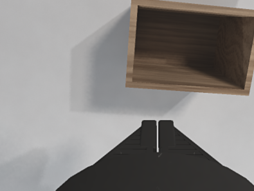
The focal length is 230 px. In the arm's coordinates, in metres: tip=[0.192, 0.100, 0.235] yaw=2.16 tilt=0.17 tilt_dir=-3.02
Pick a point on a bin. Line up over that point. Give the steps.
Bin: pixel (192, 47)
Where the gripper would land: (146, 68)
Offset right in the image: about 0.049 m
Offset up in the image: about 0.023 m
Image right, in the arm's axes = (cos(yaw), sin(yaw)) = (cos(2.16), sin(2.16)) = (-0.556, 0.831)
Image up, in the arm's axes = (-sin(yaw), cos(yaw)) = (-0.831, -0.556)
Move = offset right * image right + offset up * image up = 0.049 * (-0.556, 0.831) + 0.023 * (-0.831, -0.556) = (-0.046, 0.028) m
Goal = tip + move = (0.192, 0.100) + (-0.046, 0.028) = (0.146, 0.128) m
Distance to move = sqrt((-0.046)^2 + 0.028^2) = 0.054 m
Lined up before moving (within 0.02 m)? 0.054 >= 0.02, so no
